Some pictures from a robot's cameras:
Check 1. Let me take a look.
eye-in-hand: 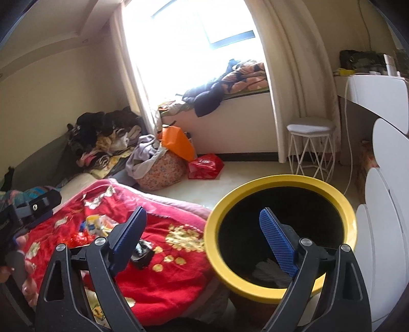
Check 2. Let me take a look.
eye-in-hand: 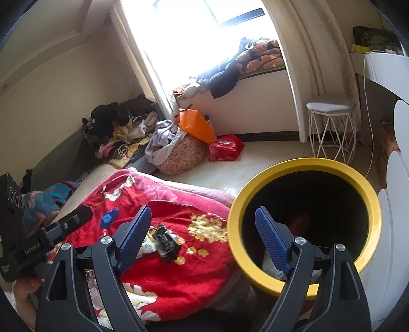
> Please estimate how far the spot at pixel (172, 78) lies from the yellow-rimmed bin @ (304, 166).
207.4 cm or so.
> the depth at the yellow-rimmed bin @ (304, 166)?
Approximately 28.0 cm.
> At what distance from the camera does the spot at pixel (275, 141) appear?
Close to 139.4 cm.
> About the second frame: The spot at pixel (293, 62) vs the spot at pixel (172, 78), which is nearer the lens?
The spot at pixel (293, 62) is in front.
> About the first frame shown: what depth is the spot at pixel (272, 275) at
The camera is 30.5 cm from the spot at pixel (272, 275).
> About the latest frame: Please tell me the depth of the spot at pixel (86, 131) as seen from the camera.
I'd say 150.9 cm.
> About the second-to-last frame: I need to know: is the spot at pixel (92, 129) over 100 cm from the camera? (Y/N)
Y
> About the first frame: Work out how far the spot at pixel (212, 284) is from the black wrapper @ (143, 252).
My estimate is 13.7 cm.
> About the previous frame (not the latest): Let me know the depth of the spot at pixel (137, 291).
The camera is 18.1 cm from the spot at pixel (137, 291).
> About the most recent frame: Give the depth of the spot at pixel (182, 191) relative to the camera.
42.9 cm or so.
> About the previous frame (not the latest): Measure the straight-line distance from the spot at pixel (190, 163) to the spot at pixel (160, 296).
The distance is about 143.9 cm.
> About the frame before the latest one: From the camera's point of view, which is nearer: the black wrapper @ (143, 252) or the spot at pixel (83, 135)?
The black wrapper @ (143, 252) is nearer the lens.
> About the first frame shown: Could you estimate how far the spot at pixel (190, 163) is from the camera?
Estimated at 159.1 cm.
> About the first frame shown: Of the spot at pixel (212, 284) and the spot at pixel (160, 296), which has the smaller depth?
Going with the spot at pixel (160, 296).
